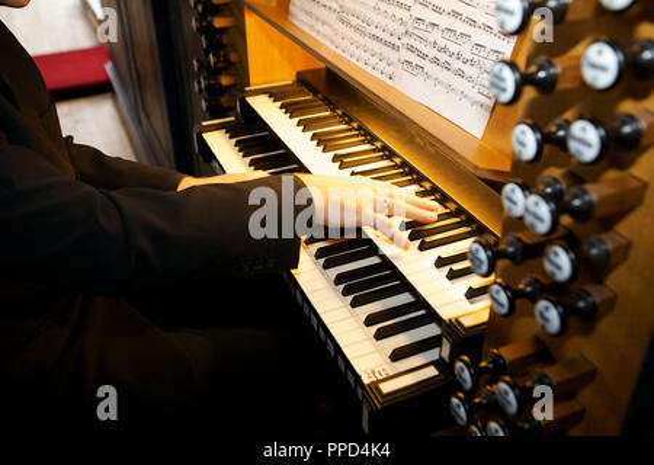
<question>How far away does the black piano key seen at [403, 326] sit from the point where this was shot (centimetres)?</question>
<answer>133.7 centimetres</answer>
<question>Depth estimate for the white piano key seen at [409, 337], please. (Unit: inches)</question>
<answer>52.2 inches</answer>
